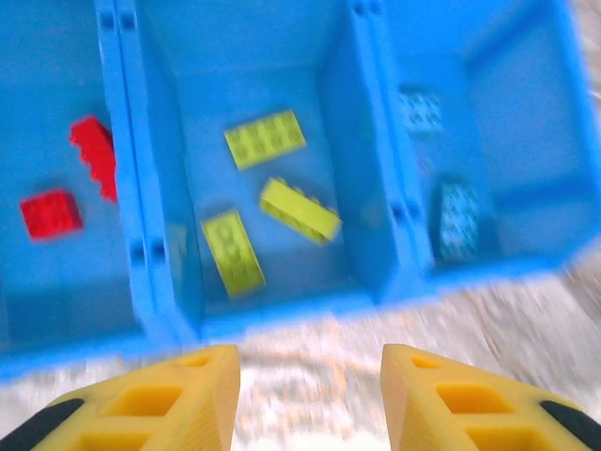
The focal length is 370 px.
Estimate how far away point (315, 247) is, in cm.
32.5
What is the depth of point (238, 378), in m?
0.094
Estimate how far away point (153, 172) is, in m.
0.207
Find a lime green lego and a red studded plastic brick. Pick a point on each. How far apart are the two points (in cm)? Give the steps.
Lime green lego: pixel (285, 204), depth ≈ 29.4 cm
Red studded plastic brick: pixel (51, 213), depth ≈ 27.8 cm
Difference across the image ≈ 17.8 cm
Depth difference = 29.4 − 27.8 = 1.6 cm
Total distance = √(difference across the image² + depth difference²) = √(17.8² + 1.6²) = 17.9 cm
